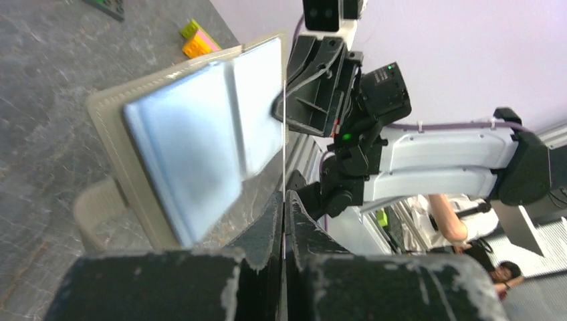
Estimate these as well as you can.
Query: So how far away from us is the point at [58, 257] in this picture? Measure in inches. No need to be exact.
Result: approximately 9 in
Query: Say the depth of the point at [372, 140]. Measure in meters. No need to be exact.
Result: approximately 0.39 m
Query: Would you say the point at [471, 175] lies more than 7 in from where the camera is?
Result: yes
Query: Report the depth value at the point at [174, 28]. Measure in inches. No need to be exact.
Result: approximately 19 in
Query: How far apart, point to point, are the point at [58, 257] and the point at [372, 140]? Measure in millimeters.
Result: approximately 351 mm
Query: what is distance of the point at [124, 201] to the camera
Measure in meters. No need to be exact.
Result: approximately 0.14 m
